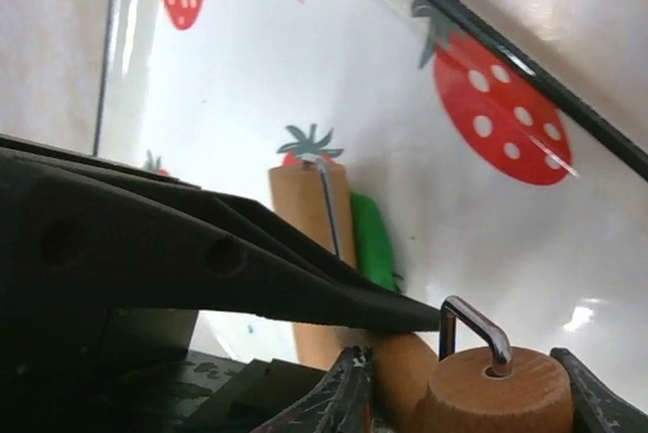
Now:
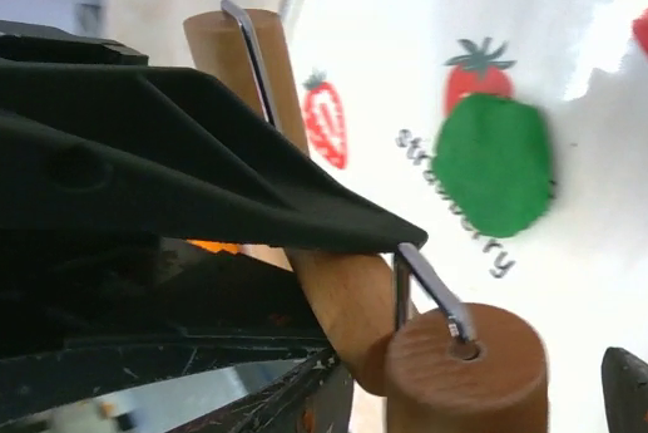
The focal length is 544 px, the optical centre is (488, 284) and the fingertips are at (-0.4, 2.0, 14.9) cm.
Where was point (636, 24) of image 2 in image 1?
[452, 110]
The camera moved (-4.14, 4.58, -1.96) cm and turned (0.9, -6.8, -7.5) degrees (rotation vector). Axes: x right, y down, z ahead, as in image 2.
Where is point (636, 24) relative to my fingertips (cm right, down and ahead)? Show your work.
In image 1: (452, 110)
Lens distortion: small
Corrected for the turn = (452, 110) rotated by (-0.9, 6.8, 7.5) degrees = (539, 120)
Shift in x = 539 − 636 = -97 px
Pixels from centre = 539 − 488 = 51 px
Depth = (focal length × move right − pixels from centre × move ahead) / shift = (544 × (-4.14) − 51 × (-1.96)) / (-97) = (-2252.16 − (-99.96)) / (-97) = -2152.2 / (-97) = 22.2 cm
Right of the camera = (x − centre x) × depth / focal length = (636 − 488) × 22.2 / 544 = 6.0 cm
Down from the camera = (y − centre y) × depth / focal length = (24 − 284) × 22.2 / 544 = -10.6 cm
Offset = (right, down, depth) − fingertips = (6.0, -10.6, 22.2) − (-0.4, 2.0, 14.9) = (6.4, -12.6, 7.3) cm
Between the fingers? no
